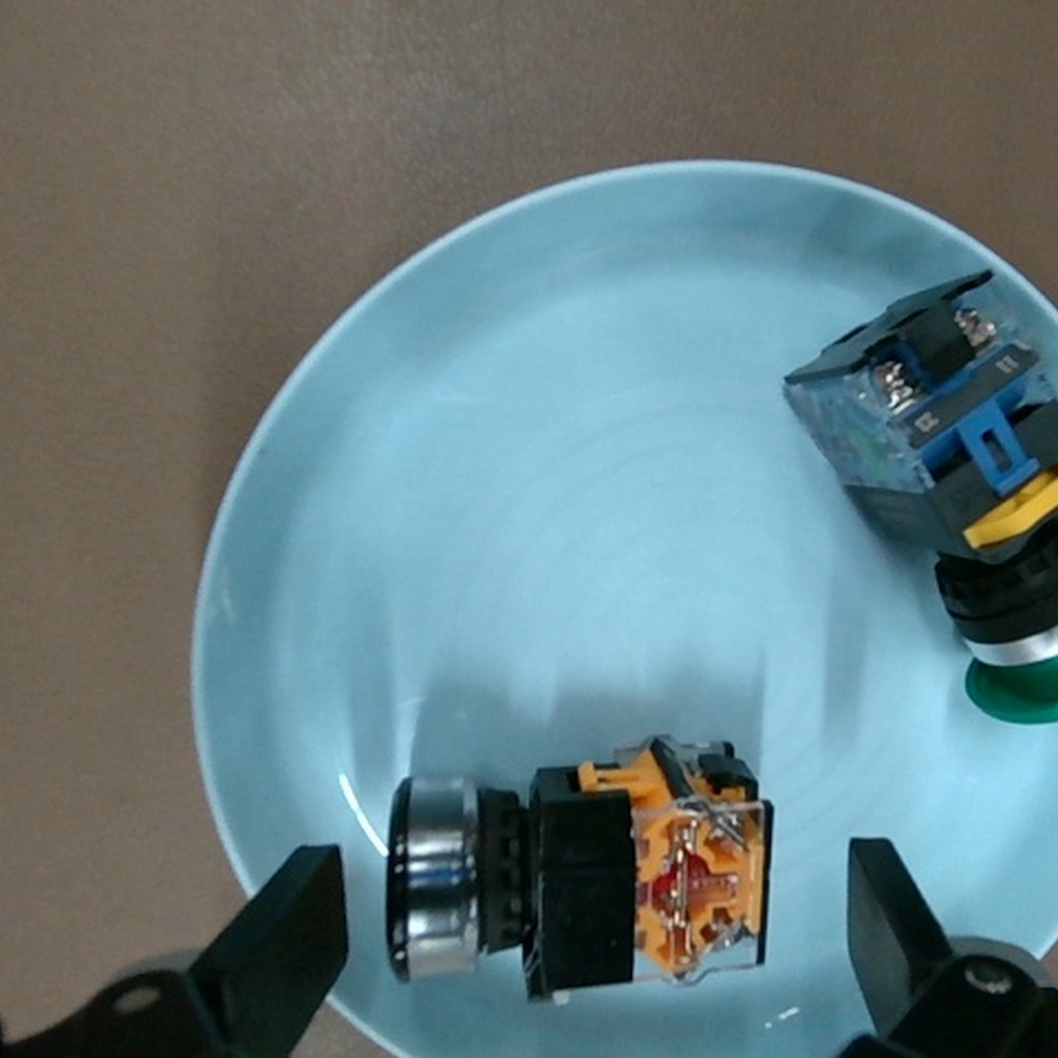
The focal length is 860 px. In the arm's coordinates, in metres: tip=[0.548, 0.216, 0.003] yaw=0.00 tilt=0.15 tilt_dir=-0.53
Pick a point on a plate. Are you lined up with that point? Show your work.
Plate: at (538, 527)
Going straight down, the gripper lands at: (601, 861)
Offset right in the image ≈ -0.010 m
Offset up in the image ≈ 0.064 m
Image right, in the arm's axes = (cos(yaw), sin(yaw)) = (cos(0.00), sin(0.00)) = (1.000, 0.000)
Image up, in the arm's axes = (-sin(yaw), cos(yaw)) = (0.000, 1.000)
Move = offset right × image right + offset up × image up = -0.010 × (1.000, 0.000) + 0.064 × (0.000, 1.000) = (-0.010, 0.064) m
Goal = tip + move = (0.548, 0.216) + (-0.010, 0.064) = (0.538, 0.280) m
Length of the move = √((-0.010)² + 0.064²) = 0.065 m
Lined up (within 0.02 m)? 0.065 ≥ 0.02, so no
